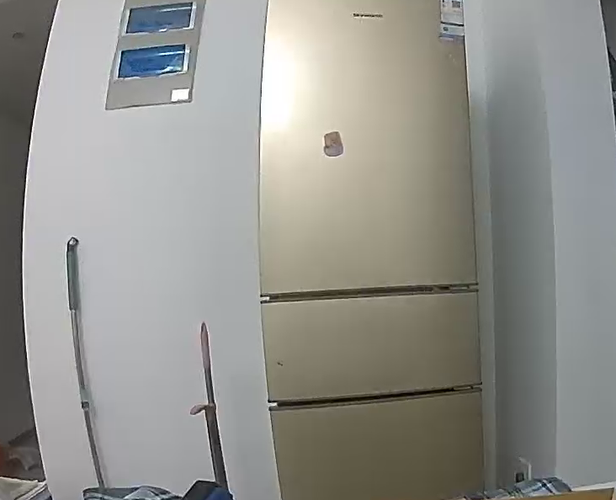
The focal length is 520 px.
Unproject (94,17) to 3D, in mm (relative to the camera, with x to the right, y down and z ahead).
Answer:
(-896, -926, 1788)

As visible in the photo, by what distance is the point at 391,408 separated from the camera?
1186mm

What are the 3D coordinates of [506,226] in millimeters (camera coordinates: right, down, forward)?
(659, -91, 1652)

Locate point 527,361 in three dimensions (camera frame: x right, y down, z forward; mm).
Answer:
(674, 341, 1472)

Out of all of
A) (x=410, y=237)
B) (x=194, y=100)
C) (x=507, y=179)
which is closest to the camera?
(x=410, y=237)

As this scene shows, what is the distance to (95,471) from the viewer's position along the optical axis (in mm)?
1638

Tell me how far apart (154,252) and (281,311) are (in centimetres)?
70.5

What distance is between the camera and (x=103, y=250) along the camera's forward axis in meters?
1.713

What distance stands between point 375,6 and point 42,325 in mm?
1478

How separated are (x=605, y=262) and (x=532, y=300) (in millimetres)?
258

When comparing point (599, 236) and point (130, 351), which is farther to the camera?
point (130, 351)

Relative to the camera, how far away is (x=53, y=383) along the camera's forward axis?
1.667m

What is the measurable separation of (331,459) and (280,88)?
90.5 centimetres

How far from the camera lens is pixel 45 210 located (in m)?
1.723

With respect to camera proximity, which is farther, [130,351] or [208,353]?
[130,351]

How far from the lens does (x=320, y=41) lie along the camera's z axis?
125.9 centimetres

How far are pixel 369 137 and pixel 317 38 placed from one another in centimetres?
30.4

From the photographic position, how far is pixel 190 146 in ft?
5.734

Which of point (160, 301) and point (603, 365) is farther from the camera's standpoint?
point (160, 301)

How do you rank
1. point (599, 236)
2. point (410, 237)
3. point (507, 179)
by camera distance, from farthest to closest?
point (507, 179) → point (599, 236) → point (410, 237)

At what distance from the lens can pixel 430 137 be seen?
124.3 centimetres

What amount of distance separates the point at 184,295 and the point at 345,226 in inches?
28.40

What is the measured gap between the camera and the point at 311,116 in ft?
4.076
